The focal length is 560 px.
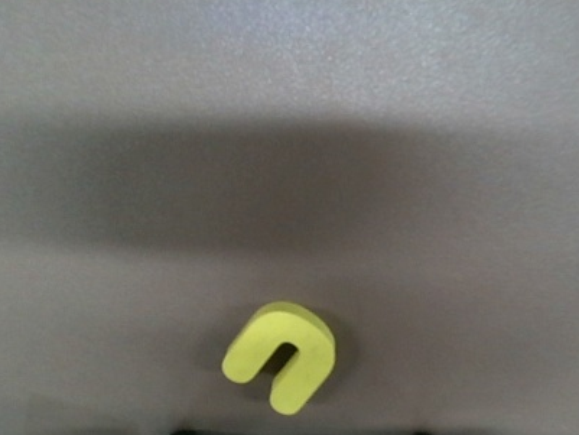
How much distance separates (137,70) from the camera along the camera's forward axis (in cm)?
13.4

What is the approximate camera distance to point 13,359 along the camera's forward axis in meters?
0.15

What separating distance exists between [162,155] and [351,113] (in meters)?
0.05

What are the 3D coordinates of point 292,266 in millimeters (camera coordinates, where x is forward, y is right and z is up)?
(140, 1, -12)

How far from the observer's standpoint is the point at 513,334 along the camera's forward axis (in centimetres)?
13.8

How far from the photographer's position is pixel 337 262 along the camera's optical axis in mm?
138

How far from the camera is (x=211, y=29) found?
131mm

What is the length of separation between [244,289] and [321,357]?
26 millimetres

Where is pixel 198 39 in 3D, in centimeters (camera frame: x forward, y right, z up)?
(13.2, -2.0, 4.0)

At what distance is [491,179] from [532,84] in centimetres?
2.4

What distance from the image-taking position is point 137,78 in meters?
0.14

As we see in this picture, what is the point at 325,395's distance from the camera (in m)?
0.14

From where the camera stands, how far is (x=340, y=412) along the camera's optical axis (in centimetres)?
14.6

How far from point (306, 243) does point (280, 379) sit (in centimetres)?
3.5

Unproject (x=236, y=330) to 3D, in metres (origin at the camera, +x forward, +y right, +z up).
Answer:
(0.144, -0.014, -0.029)

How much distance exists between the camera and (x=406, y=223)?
0.14 m

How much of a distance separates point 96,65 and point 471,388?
12.2cm

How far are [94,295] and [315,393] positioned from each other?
62 mm
